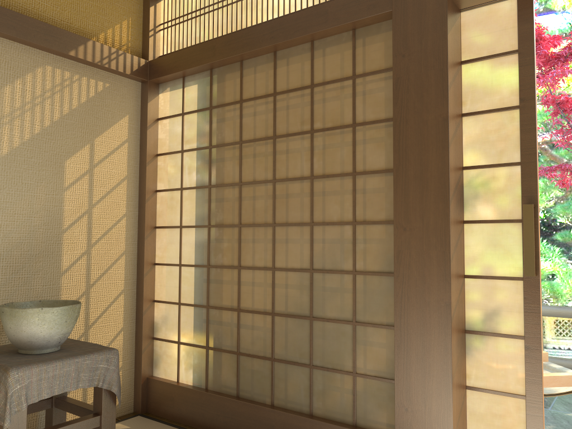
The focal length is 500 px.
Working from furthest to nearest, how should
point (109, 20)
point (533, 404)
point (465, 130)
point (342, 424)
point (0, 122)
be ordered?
point (109, 20)
point (0, 122)
point (342, 424)
point (465, 130)
point (533, 404)

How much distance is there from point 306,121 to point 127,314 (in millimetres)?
1749

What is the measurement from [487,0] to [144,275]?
2.54 m

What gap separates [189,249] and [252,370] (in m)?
0.87

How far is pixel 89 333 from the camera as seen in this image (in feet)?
10.0

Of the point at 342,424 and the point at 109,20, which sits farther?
the point at 109,20

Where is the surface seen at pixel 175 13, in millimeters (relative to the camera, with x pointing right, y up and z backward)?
(-760, 1376, -3394)

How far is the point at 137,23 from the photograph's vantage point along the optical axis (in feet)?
11.2

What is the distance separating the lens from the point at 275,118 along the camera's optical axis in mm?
2827

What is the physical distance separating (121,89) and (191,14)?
68cm

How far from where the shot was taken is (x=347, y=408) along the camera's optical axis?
247cm

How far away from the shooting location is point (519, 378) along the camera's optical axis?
6.96 feet

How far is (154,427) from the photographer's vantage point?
9.86 feet

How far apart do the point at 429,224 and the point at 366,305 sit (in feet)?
1.75

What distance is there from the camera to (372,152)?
2.46 metres

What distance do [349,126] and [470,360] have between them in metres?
1.26

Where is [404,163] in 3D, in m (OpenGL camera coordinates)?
(0.54, 0.23, -2.26)

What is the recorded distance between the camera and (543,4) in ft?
25.0

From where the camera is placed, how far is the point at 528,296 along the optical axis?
82.9 inches

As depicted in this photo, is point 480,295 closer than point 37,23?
Yes

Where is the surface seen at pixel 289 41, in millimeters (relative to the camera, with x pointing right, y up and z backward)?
(17, 947, -2713)

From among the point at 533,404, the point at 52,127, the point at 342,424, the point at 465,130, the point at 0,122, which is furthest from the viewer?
the point at 52,127
